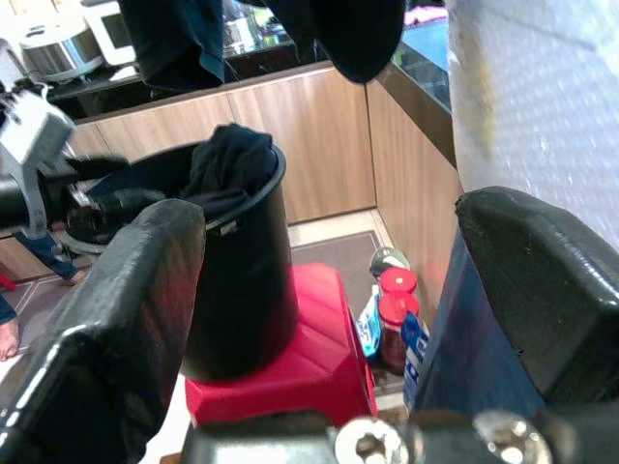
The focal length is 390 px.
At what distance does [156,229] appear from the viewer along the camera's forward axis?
0.073 m

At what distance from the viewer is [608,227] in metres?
0.156

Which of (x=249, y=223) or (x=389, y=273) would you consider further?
(x=389, y=273)

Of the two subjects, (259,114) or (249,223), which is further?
(259,114)

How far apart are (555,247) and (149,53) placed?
54.8cm

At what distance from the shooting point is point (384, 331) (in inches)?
40.87

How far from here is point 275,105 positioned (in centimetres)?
136.4

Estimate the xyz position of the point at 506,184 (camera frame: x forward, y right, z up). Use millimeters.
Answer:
(240, 124, 26)

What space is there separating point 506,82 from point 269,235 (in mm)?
305

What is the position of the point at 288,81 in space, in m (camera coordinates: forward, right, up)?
(1.318, -0.064, 0.491)

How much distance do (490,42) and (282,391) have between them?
1.586ft

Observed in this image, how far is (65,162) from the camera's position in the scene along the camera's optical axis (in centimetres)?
34.5

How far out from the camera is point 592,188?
6.32 inches

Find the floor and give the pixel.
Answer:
[334, 240]

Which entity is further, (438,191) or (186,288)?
(438,191)

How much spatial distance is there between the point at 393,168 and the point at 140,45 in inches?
31.10

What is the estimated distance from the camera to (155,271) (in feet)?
0.211

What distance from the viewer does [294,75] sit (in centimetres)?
129.4
